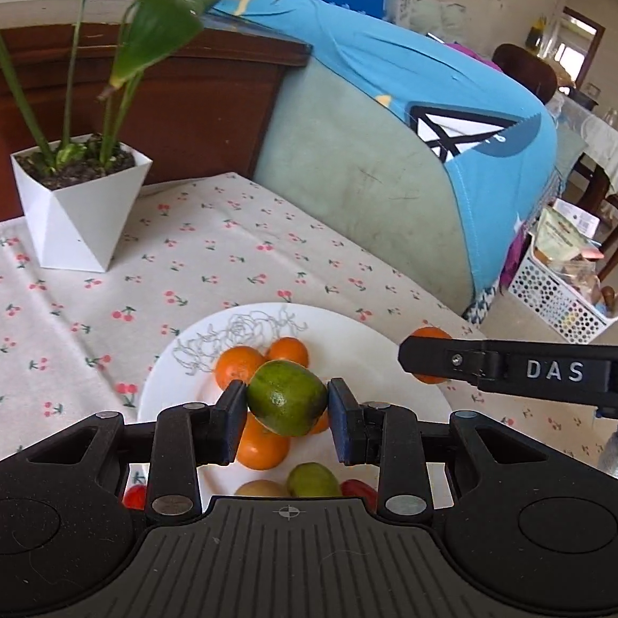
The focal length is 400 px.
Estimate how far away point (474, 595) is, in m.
0.04
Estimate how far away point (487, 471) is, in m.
0.07
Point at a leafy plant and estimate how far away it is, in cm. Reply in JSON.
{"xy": [160, 21], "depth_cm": 9.8}
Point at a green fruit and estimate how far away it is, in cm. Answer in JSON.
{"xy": [287, 397], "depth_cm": 13.8}
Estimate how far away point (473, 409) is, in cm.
28.6
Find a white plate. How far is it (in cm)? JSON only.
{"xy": [347, 349], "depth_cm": 28.7}
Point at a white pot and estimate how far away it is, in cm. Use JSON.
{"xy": [77, 223], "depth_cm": 24.1}
